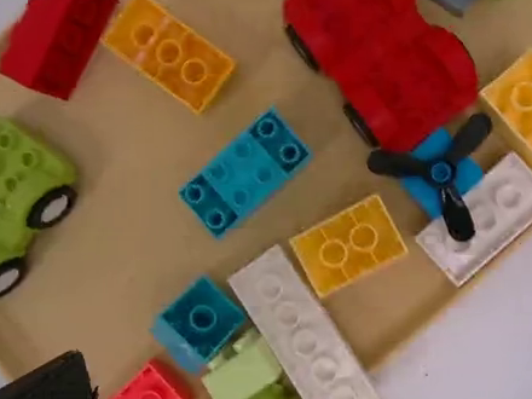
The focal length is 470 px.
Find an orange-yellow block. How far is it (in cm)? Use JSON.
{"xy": [180, 61], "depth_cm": 23.4}
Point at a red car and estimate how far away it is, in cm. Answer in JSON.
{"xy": [403, 73], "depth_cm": 22.0}
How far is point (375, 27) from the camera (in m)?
0.221
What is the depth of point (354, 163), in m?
0.246
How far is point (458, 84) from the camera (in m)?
0.215
